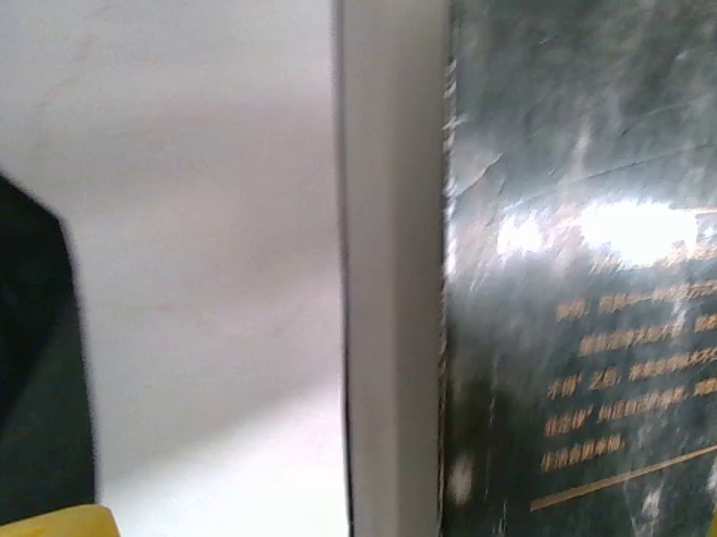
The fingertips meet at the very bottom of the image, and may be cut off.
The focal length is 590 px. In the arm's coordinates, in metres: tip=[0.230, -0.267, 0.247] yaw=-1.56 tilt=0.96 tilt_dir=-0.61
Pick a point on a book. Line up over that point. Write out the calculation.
Book: pixel (643, 331)
Going straight down, the gripper lands at: (93, 502)
Gap right in the picture ≈ 0.041 m
Gap up in the picture ≈ 0.036 m
Picture right, in the arm's axes = (cos(yaw), sin(yaw)) = (cos(-1.56), sin(-1.56)) = (0.011, -1.000)
Picture up, in the arm's axes = (-sin(yaw), cos(yaw)) = (1.000, 0.011)
Move = gap right × picture right + gap up × picture up = 0.041 × (0.011, -1.000) + 0.036 × (1.000, 0.011) = (0.036, -0.041) m
New position = tip + move = (0.230, -0.267) + (0.036, -0.041) = (0.266, -0.308) m
Length of the move = √(0.036² + (-0.041)²) = 0.055 m
Lined up already (within 0.02 m)? 0.055 ≥ 0.02, so no
